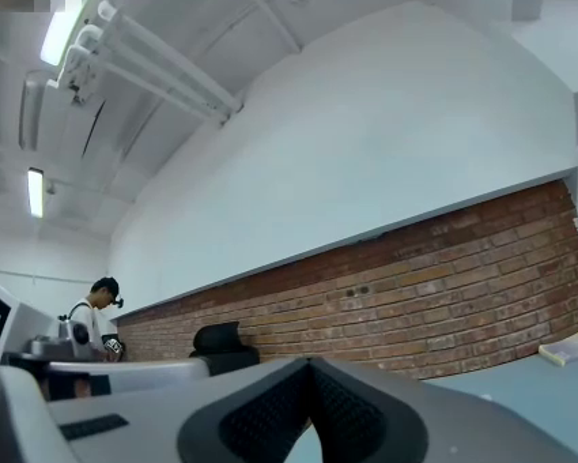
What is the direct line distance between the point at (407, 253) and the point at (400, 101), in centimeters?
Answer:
About 73.1 cm apart.
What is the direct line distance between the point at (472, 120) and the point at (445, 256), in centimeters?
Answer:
About 59.7 cm apart.
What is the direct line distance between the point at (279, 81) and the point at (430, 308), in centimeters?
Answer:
About 177.5 cm apart.
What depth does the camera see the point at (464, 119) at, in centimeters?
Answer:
Somewhere near 64.2 cm.
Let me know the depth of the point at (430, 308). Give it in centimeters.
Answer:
It's 68.0 cm away.
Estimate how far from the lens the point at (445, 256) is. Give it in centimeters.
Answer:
I'd say 69.8 cm.
